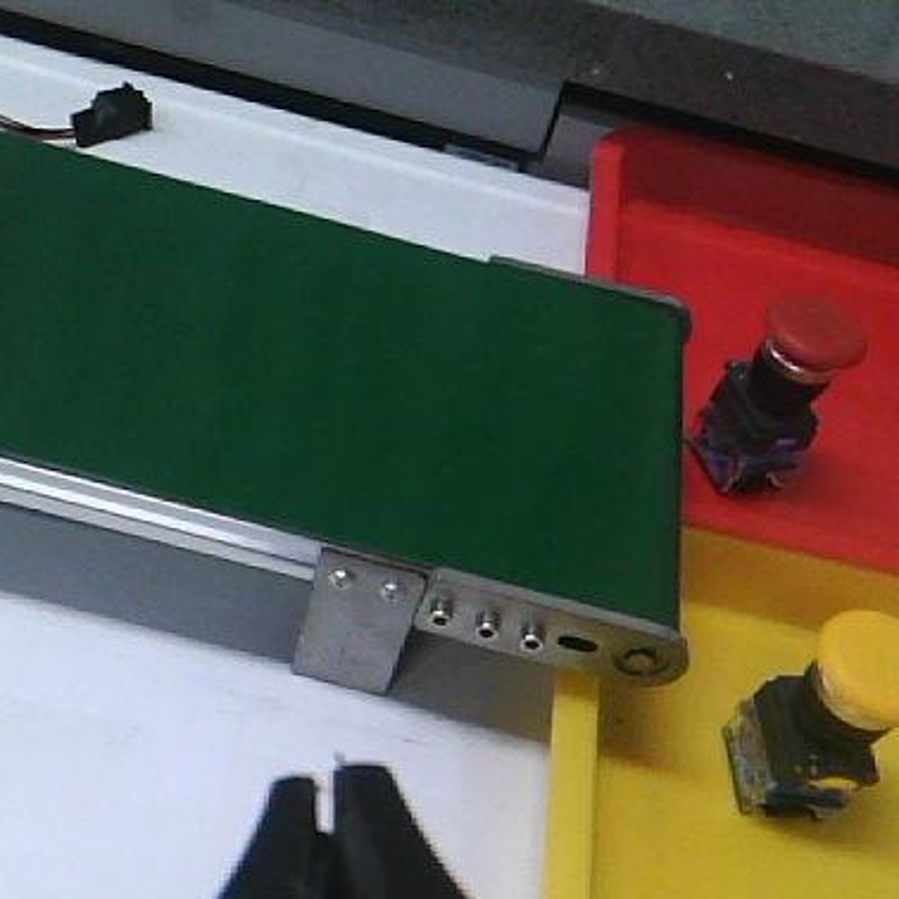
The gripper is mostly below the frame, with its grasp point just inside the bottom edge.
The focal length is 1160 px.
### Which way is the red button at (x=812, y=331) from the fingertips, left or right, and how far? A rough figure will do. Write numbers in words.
One hundred seventy-seven millimetres right

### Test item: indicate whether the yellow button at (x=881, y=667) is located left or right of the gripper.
Right

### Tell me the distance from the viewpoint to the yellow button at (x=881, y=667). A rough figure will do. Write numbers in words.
Three hundred thirty-eight millimetres

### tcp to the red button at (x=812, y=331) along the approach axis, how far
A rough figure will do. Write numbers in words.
Three hundred twenty-four millimetres

